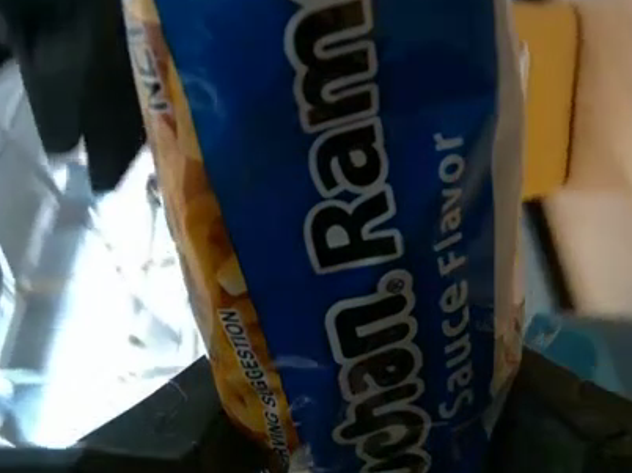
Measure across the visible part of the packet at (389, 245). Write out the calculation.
Real span: about 4.2 cm
Edges: (178, 245), (513, 245)
Span in the image = 513 - 178 = 335 px
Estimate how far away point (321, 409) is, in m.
0.067
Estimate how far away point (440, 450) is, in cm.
7.2
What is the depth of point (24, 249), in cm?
243.9
